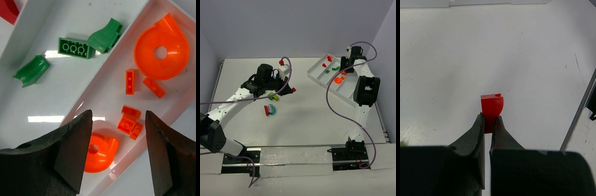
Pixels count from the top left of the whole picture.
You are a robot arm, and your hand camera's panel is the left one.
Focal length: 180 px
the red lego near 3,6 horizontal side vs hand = left
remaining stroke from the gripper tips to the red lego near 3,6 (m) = 0.091
